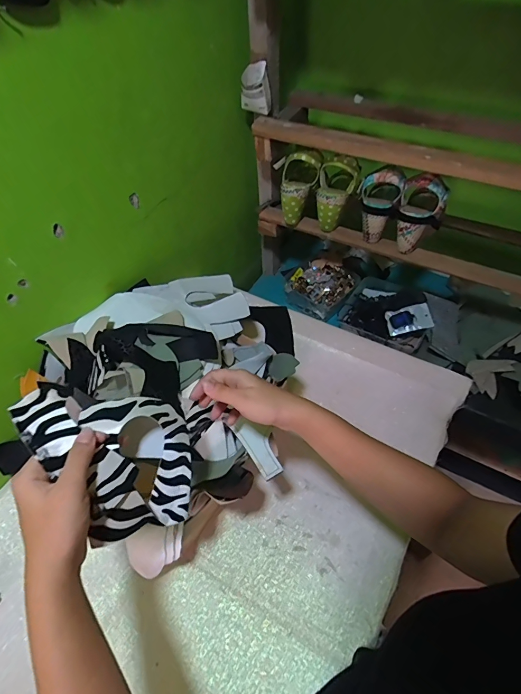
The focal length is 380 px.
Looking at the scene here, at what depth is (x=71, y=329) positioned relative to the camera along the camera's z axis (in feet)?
2.051

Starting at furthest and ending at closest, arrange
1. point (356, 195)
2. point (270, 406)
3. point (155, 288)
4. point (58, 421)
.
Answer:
1. point (356, 195)
2. point (155, 288)
3. point (270, 406)
4. point (58, 421)

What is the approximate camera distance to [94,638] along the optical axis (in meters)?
0.288

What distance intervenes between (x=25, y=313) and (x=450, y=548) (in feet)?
2.018

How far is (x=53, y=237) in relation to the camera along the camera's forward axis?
0.548 meters

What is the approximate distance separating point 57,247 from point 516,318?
1005 millimetres

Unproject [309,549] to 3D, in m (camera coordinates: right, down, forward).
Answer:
(0.073, 0.300, 0.564)

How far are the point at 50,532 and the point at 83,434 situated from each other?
0.076 metres

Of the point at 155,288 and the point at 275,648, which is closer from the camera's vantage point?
the point at 275,648

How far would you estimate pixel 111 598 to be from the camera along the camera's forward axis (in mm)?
527

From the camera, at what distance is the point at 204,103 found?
2.388 feet

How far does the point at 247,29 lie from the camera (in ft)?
2.326

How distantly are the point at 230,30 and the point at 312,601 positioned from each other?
0.950 meters

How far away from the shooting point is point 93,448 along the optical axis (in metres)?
0.322

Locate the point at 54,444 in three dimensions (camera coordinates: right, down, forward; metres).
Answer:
(-0.172, 0.082, 0.319)

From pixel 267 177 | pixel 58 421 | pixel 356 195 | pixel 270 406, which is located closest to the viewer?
pixel 58 421

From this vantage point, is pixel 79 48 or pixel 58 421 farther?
pixel 79 48

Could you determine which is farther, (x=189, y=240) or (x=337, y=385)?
(x=189, y=240)

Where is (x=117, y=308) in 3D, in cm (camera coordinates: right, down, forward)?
(-24.4, -6.5, 64.9)

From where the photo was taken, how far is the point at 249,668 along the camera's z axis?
480 mm

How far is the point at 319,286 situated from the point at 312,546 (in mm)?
633

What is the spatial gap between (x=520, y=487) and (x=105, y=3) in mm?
1498

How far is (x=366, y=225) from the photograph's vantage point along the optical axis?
786 millimetres
